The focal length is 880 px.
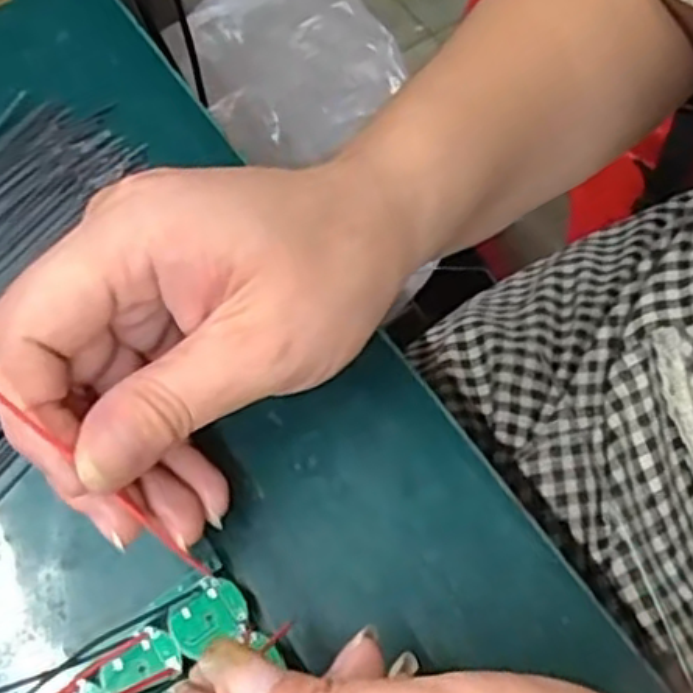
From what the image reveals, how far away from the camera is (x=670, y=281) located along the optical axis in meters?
0.385

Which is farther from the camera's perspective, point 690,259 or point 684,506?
point 690,259

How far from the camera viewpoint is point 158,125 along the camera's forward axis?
32.7 cm

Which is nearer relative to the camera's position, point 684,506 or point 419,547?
point 419,547

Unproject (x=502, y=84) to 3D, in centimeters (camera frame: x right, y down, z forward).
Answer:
(5.3, -8.9, 29.5)

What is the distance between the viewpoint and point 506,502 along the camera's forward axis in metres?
0.270

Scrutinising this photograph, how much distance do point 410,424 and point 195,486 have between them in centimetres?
7.2

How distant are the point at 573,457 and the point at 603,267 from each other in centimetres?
11.9

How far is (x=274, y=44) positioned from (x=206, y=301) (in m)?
0.521

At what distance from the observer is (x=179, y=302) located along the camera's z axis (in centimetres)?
22.0

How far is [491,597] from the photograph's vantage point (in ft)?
0.852

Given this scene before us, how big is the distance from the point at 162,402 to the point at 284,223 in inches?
2.10

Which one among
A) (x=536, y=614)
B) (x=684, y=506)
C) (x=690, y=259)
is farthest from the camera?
(x=690, y=259)

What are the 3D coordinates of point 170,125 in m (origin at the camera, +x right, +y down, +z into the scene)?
(-0.066, -0.084, 0.329)

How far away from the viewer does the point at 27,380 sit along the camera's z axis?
0.204m

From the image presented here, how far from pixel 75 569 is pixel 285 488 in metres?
0.066

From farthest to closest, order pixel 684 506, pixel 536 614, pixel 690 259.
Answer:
pixel 690 259 → pixel 684 506 → pixel 536 614

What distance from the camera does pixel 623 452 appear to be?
36.2 centimetres

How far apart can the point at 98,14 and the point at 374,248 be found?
192mm

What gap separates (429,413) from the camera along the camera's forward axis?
11.10 inches

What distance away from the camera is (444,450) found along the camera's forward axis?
10.91 inches

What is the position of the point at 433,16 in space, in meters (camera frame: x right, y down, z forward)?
(0.131, -0.494, 1.295)
